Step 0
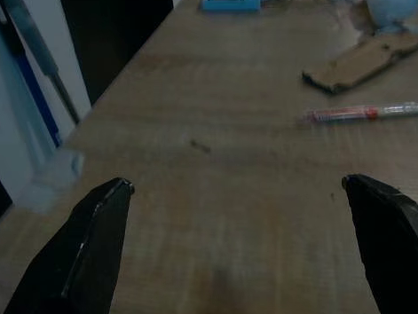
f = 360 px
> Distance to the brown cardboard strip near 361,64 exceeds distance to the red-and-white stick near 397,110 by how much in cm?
6.1 cm
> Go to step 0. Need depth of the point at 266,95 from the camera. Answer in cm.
32.2 cm
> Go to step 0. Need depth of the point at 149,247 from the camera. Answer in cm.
20.3 cm
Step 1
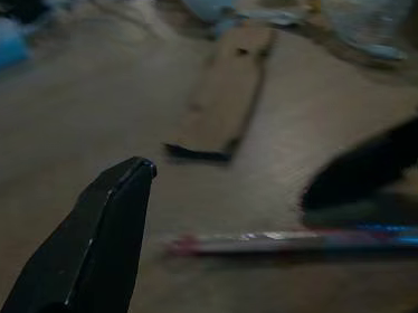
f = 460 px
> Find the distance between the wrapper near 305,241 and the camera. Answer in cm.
21.1 cm
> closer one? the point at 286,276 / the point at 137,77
the point at 286,276
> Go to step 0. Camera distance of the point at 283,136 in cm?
27.2 cm
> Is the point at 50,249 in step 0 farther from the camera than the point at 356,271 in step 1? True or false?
false
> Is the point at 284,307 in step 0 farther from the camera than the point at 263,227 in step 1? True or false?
false
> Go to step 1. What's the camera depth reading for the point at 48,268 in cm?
7.6 cm
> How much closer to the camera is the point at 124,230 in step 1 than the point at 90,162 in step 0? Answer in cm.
18.0 cm
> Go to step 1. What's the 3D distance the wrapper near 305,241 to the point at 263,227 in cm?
2.3 cm
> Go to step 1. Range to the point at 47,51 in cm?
40.8 cm
